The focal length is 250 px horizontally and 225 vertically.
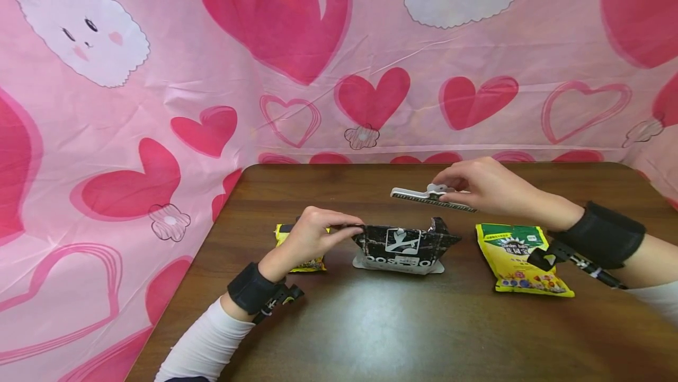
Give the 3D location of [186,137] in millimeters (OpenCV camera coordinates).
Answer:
(-338, -126, 534)

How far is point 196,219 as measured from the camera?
1.714 feet

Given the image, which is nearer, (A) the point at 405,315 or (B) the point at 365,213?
(A) the point at 405,315

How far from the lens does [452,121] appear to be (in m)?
0.571

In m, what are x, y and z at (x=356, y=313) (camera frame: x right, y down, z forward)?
(0.022, 0.233, 0.426)

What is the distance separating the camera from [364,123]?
57.6cm

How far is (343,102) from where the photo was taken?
0.535 meters

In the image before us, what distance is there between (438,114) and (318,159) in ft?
1.092

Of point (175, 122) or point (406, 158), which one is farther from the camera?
point (406, 158)

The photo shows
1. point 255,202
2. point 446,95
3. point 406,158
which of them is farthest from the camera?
point 406,158

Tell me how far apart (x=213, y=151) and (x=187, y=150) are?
4.24 inches

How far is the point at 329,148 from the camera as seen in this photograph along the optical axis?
649mm

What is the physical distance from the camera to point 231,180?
0.680m

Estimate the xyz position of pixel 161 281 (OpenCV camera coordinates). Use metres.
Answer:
(-0.327, 0.180, 0.444)

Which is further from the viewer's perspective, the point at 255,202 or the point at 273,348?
the point at 255,202

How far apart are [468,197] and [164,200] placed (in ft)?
1.683

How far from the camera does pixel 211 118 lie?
53.7cm

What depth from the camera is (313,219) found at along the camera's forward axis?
34.7 centimetres

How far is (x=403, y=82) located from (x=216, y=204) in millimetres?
522

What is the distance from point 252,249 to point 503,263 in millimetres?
496

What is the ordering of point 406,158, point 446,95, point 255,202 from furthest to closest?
1. point 406,158
2. point 255,202
3. point 446,95

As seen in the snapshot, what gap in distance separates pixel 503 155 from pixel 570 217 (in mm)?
410

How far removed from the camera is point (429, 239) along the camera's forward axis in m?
0.382
